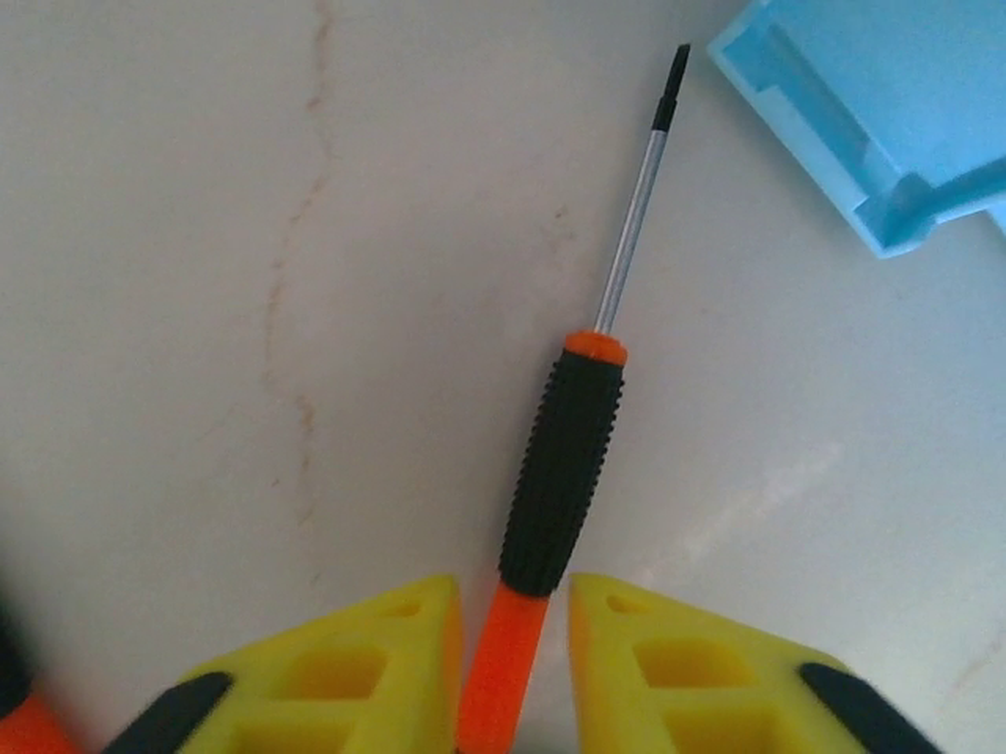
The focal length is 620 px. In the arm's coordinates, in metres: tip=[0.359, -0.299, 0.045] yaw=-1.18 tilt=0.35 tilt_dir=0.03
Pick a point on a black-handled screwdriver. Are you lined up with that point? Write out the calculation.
Black-handled screwdriver: at (565, 473)
Where the gripper would land: (503, 566)
Gap right in the picture ≈ 0.010 m
Gap up in the picture ≈ 0.016 m
Picture right, in the arm's axes = (cos(yaw), sin(yaw)) = (cos(-1.18), sin(-1.18)) = (0.381, -0.925)
Picture up, in the arm's axes = (-sin(yaw), cos(yaw)) = (0.925, 0.381)
Move = gap right × picture right + gap up × picture up = 0.010 × (0.381, -0.925) + 0.016 × (0.925, 0.381) = (0.019, -0.003) m
Target = tip + move = (0.359, -0.299) + (0.019, -0.003) = (0.378, -0.302) m
Length of the move = √(0.019² + (-0.003)²) = 0.019 m
Lined up (within 0.02 m)? 0.019 < 0.02, so yes
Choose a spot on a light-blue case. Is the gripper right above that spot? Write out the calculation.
Light-blue case: at (881, 112)
Where the gripper would land: (503, 566)
Gap right in the picture ≈ 0.057 m
Gap up in the picture ≈ 0.074 m
Picture right, in the arm's axes = (cos(yaw), sin(yaw)) = (cos(-1.18), sin(-1.18)) = (0.381, -0.925)
Picture up, in the arm's axes = (-sin(yaw), cos(yaw)) = (0.925, 0.381)
Move = gap right × picture right + gap up × picture up = 0.057 × (0.381, -0.925) + 0.074 × (0.925, 0.381) = (0.090, -0.025) m
Target = tip + move = (0.359, -0.299) + (0.090, -0.025) = (0.449, -0.324) m
Length of the move = √(0.090² + (-0.025)²) = 0.093 m
Lined up (within 0.02 m)? 0.093 ≥ 0.02, so no
